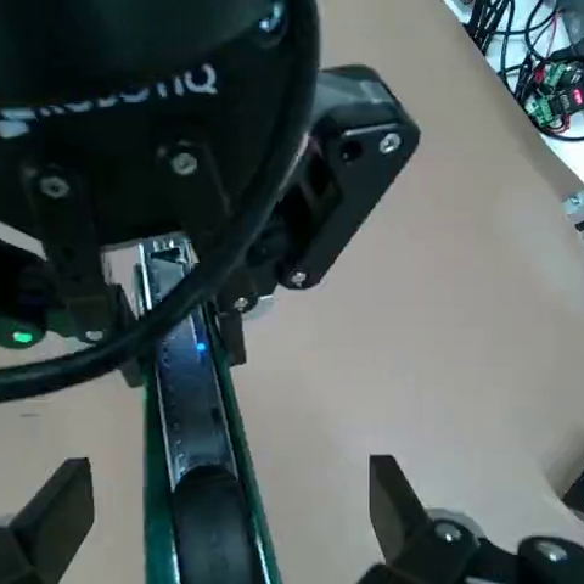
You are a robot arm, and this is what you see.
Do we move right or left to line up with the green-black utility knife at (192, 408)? left
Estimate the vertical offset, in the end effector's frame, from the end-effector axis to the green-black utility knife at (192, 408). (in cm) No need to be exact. 2 cm up
